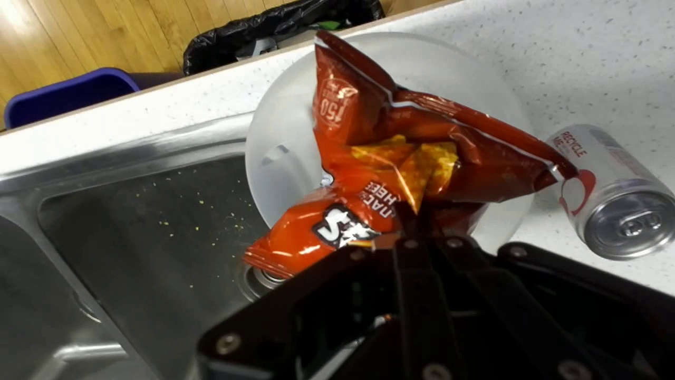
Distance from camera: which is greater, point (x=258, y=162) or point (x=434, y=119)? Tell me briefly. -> Point (x=258, y=162) is more distant.
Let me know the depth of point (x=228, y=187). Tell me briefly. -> Around 0.561 meters.
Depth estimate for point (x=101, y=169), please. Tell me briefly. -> Maybe 0.416 meters.
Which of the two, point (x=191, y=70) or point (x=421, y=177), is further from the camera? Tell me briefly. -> Point (x=191, y=70) lies farther out.
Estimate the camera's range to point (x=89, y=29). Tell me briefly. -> Around 1.246 meters.
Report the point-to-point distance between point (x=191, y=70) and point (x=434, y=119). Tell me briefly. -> About 0.706 meters.
